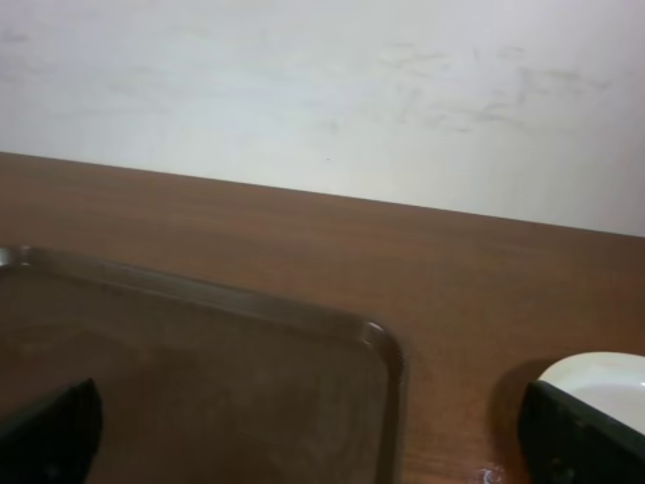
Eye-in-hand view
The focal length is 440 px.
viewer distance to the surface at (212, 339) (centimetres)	35.1
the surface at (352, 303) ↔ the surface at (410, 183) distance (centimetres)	27.0
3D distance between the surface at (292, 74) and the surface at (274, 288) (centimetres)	30.5
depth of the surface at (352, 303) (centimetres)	41.5
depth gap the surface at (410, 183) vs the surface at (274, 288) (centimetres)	19.8
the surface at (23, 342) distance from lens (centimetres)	33.1
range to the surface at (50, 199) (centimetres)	55.1
